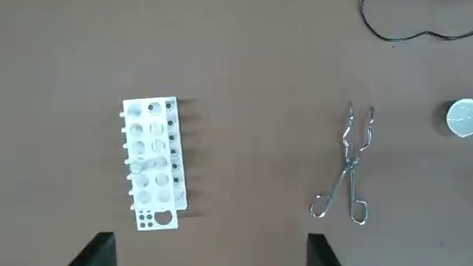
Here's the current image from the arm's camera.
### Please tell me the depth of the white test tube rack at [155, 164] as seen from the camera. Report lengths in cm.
53.8 centimetres.

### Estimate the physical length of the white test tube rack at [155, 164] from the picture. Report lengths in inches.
8.7 inches.

